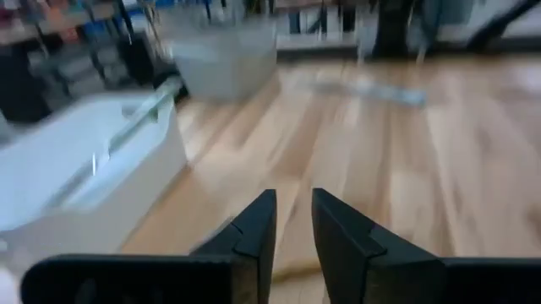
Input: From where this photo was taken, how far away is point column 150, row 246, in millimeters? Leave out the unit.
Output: 247
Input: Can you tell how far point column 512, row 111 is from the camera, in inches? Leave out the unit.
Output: 13.4
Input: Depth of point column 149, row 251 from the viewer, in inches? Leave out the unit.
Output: 9.6
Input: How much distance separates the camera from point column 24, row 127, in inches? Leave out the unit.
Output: 112.3
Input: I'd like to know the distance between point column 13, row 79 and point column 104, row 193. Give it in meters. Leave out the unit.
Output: 3.322
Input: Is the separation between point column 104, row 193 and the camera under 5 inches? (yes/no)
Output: No.
